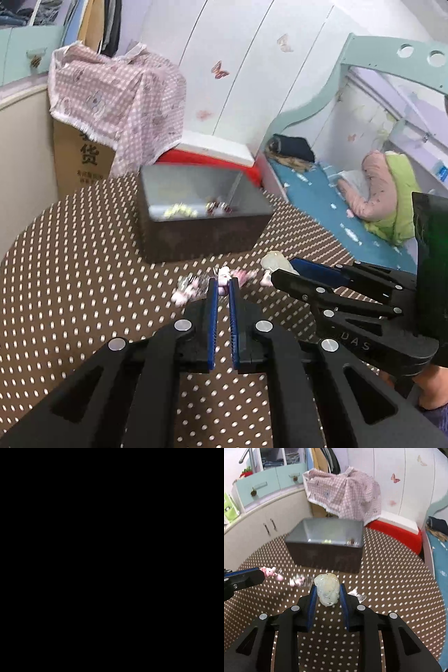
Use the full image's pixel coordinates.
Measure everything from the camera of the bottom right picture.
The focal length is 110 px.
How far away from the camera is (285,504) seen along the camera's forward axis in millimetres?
755

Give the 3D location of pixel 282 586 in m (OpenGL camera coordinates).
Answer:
(-0.105, -0.053, -0.190)

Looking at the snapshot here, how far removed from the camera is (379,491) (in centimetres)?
102.3

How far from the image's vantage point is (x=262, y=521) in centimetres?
64.0

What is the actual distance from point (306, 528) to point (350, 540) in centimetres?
11.5

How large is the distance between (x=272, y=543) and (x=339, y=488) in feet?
2.139

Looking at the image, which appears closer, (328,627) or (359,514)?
(328,627)

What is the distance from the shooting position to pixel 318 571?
8.41 inches

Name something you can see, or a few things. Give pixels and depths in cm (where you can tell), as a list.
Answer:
- bed (446, 572)
- pink checked cloth (343, 492): 68.4 cm
- white clip (356, 594)
- pale green jade pendant (328, 589): 11.9 cm
- red-and-white box (394, 530): 105.2 cm
- chain (298, 581)

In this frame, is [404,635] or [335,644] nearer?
[404,635]

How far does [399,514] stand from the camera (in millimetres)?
1174

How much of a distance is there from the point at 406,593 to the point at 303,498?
106.0 centimetres

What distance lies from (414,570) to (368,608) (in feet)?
0.654

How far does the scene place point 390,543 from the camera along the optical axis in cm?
26.6

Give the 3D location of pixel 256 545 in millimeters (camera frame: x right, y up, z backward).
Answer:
(-613, 119, -661)

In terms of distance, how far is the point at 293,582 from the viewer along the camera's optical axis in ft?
0.615

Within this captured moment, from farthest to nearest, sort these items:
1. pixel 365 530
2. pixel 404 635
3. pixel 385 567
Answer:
pixel 365 530 → pixel 385 567 → pixel 404 635

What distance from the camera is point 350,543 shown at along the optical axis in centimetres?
26.3
